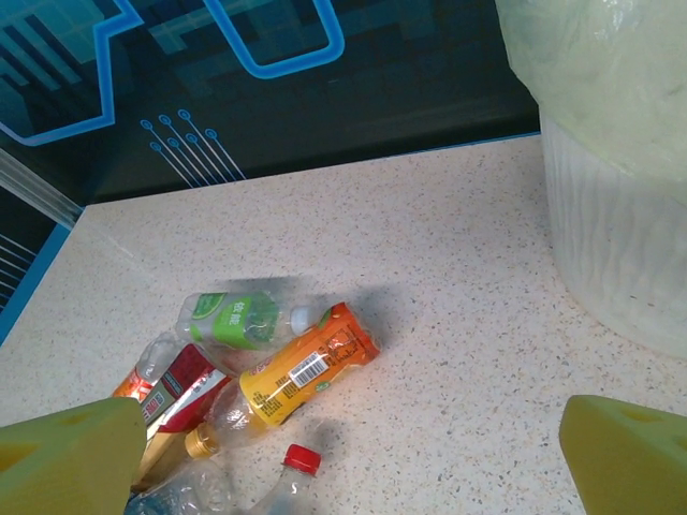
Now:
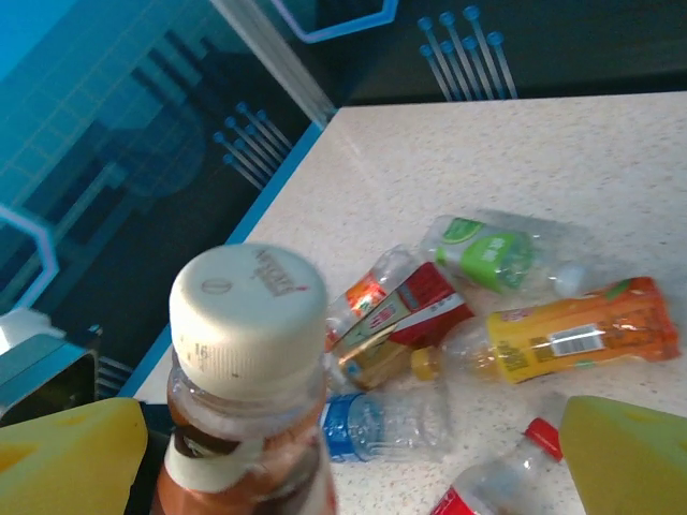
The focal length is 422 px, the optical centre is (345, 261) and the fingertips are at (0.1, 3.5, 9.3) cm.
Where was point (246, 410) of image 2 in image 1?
out of view
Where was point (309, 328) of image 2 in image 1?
out of view
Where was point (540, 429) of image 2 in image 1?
[294, 453]
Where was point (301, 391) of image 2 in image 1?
out of view
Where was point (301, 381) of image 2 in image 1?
out of view
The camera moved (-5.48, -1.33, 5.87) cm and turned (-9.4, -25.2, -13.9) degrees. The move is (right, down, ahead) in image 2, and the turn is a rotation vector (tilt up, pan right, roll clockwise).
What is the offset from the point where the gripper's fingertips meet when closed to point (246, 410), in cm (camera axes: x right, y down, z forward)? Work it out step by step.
In image 1: out of view, so can't triangulate
Depth by eye ≈ 9.1 cm
Right of the camera = (x - centre x) × depth / focal length = (246 - 345) × 9.1 / 422 = -2.1 cm
Down from the camera = (y - centre y) × depth / focal length = (410 - 261) × 9.1 / 422 = 3.2 cm
Offset = (right, down, depth) - fingertips = (-2.1, 3.2, 9.1) - (0.1, 3.5, 9.3) = (-2.2, -0.3, -0.2) cm
If I closed now, would that point be between the fingertips? maybe
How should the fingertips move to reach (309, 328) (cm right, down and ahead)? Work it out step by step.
In image 1: out of view, so can't triangulate
Depth by eye ≈ 8.5 cm
Right of the camera = (x - centre x) × depth / focal length = (309 - 345) × 8.5 / 422 = -0.7 cm
Down from the camera = (y - centre y) × depth / focal length = (328 - 261) × 8.5 / 422 = 1.3 cm
Offset = (right, down, depth) - fingertips = (-0.7, 1.3, 8.5) - (0.1, 3.5, 9.3) = (-0.8, -2.2, -0.8) cm
If I closed now, would that point be between the fingertips? no
